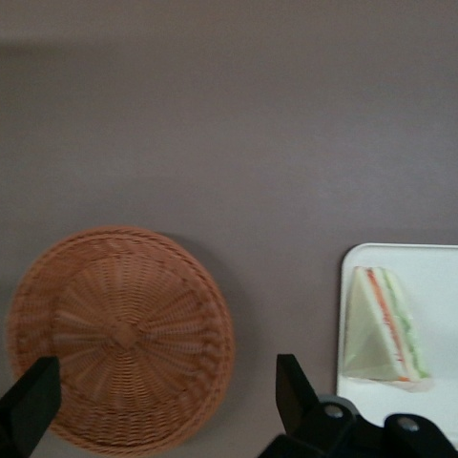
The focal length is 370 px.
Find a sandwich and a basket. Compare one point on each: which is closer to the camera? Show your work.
Sandwich: at (383, 352), depth ≈ 40.5 cm
Basket: at (115, 301), depth ≈ 50.3 cm
Compare the depths: 40.5 < 50.3
Closer: sandwich
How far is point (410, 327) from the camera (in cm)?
42.5
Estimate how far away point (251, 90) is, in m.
0.490
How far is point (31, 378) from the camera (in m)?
0.123
